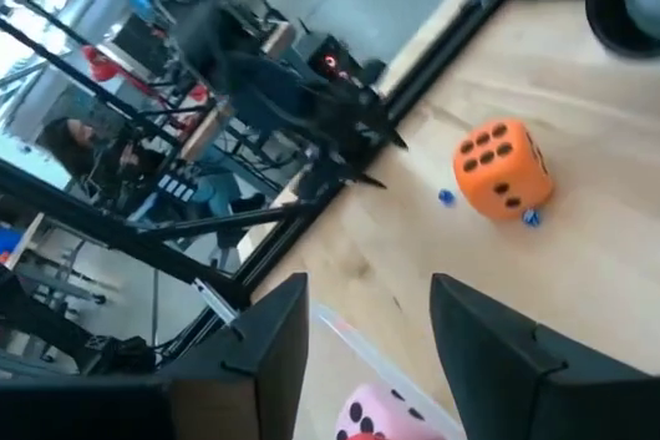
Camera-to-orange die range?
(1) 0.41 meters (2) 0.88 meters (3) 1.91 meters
1
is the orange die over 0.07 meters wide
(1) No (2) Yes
2
